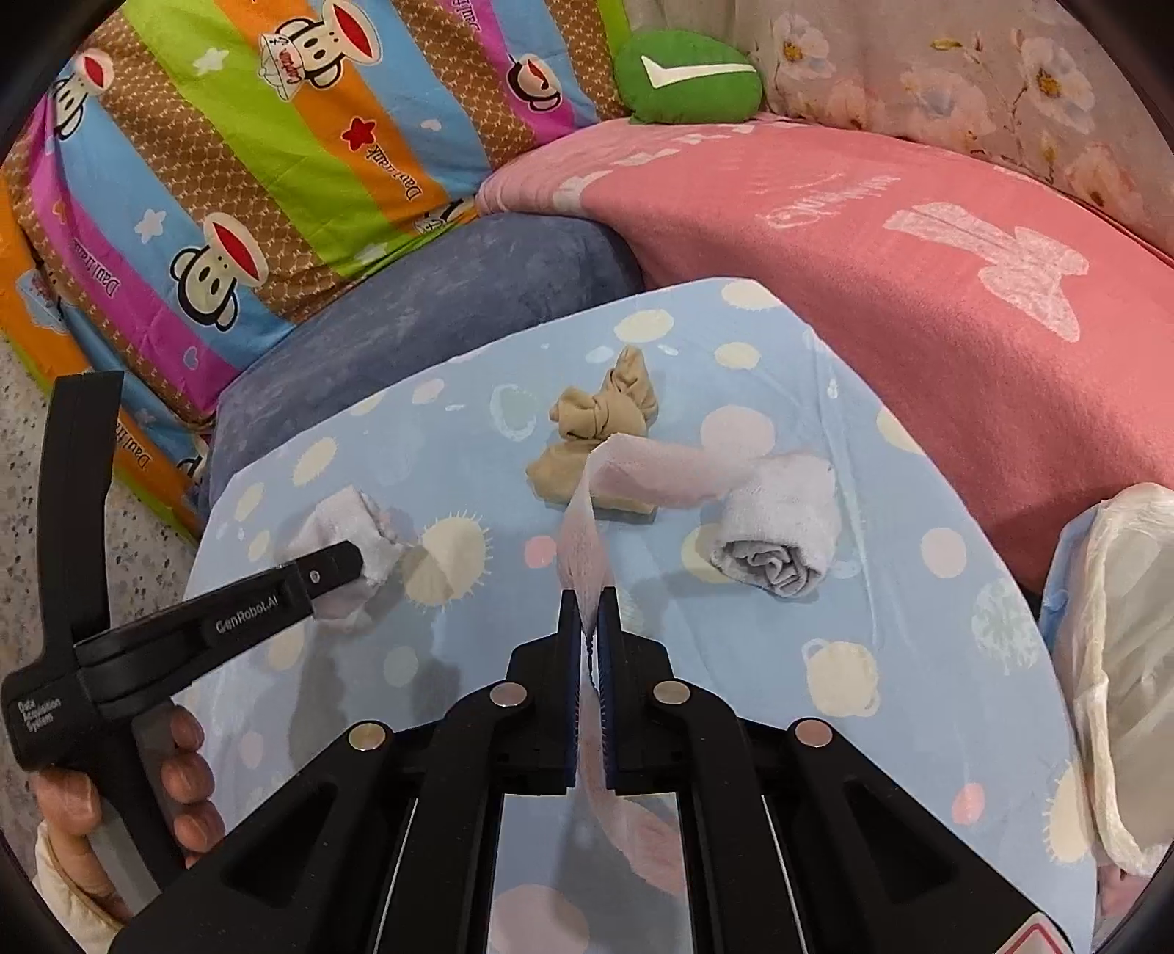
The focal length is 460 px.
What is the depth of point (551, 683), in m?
0.09
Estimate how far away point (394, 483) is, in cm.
32.5
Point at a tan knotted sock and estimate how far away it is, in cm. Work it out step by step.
Pixel: (625, 402)
Endpoints: (528, 478), (648, 376)
Span in the image = sqrt((648 - 528)^2 + (478 - 376)^2) = 157 px
Real span: about 9.2 cm
Distance from the camera = focal length * real span / span in the image = 460 * 9.2 / 157 = 27.0 cm
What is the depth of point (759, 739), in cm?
7.1
